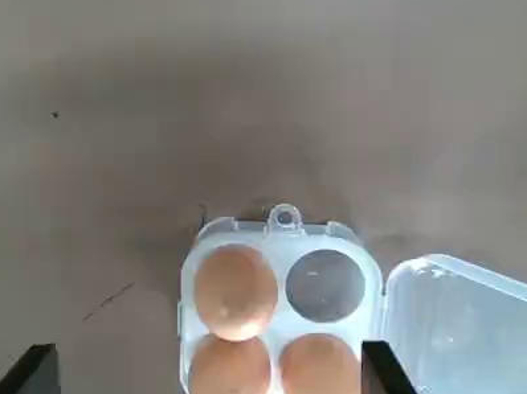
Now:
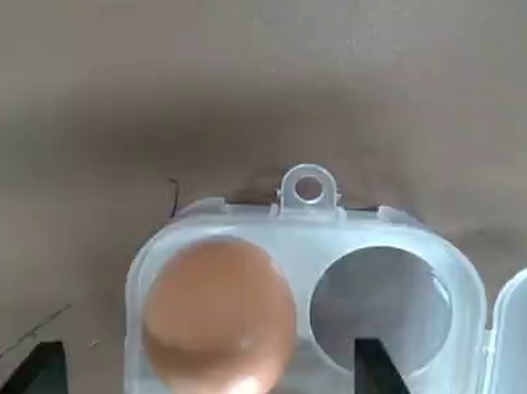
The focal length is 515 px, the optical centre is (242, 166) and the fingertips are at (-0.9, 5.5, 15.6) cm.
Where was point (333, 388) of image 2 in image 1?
[299, 329]
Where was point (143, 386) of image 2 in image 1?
[192, 329]
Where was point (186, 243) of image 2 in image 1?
[213, 249]
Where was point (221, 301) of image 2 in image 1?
[237, 283]
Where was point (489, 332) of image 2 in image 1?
[383, 297]
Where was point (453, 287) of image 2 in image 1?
[365, 272]
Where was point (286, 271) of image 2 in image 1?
[272, 264]
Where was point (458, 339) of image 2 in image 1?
[368, 300]
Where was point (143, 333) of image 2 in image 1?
[193, 301]
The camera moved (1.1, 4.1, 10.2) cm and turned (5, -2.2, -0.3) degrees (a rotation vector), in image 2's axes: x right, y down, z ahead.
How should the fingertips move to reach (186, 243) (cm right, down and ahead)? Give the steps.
Match in image 1: (213, 249)
Lens distortion: small
Corrected for the turn = (213, 249) rotated by (-5, 2.2, 0.3) degrees = (232, 296)
Disparity in y = 296 - 243 = 53 px
Pixels from centre = 296 - 166 = 130 px
Depth = (focal length * move down - pixels from centre * move ahead) / disparity = (515 * 4.1 - 130 * 10.2) / 53 = (2111.5 - 1326) / 53 = 785.5 / 53 = 14.8 cm
Right of the camera = (x - centre x) * depth / focal length = (186 - 242) * 14.8 / 515 = -1.6 cm
Down from the camera = (y - centre y) * depth / focal length = (243 - 166) * 14.8 / 515 = 2.2 cm
From the fingertips = (right, down, depth) - fingertips = (-1.6, 2.2, 14.8) - (-0.9, 5.5, 15.6) = (-0.7, -3.3, -0.8) cm
If I closed now, would that point be between the fingertips? no
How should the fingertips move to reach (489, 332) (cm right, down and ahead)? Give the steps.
Match in image 1: (383, 297)
Lens distortion: small
Corrected for the turn = (383, 297) rotated by (-5, 2.2, 0.3) degrees = (408, 349)
Disparity in x = 408 - 489 = -81 px
Pixels from centre = 408 - 242 = 166 px
Depth = (focal length * move right - pixels from centre * move ahead) / disparity = (515 * 1.1 - 166 * 10.2) / (-81) = (566.5 - 1693.2) / (-81) = -1126.7 / (-81) = 13.9 cm
Right of the camera = (x - centre x) * depth / focal length = (489 - 242) * 13.9 / 515 = 6.7 cm
Down from the camera = (y - centre y) * depth / focal length = (332 - 166) * 13.9 / 515 = 4.5 cm
From the fingertips = (right, down, depth) - fingertips = (6.7, 4.5, 13.9) - (-0.9, 5.5, 15.6) = (7.6, -1.0, -1.7) cm
If I closed now, would that point be between the fingertips? no
